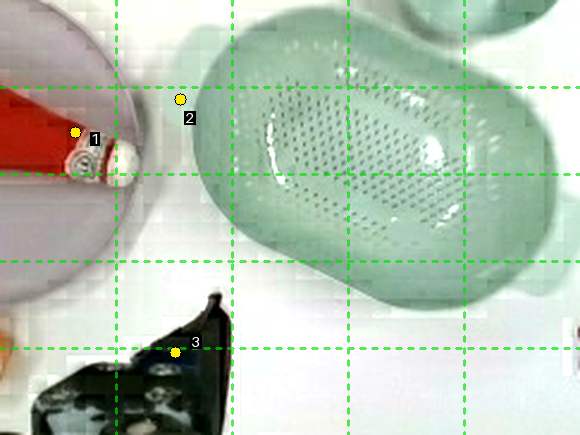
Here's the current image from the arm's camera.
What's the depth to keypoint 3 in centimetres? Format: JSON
{"result_cm": 13.1}

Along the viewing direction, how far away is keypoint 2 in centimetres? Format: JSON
{"result_cm": 56.7}

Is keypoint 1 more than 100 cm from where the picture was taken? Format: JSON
{"result": false}

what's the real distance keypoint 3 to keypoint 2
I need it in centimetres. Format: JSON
{"result_cm": 45.7}

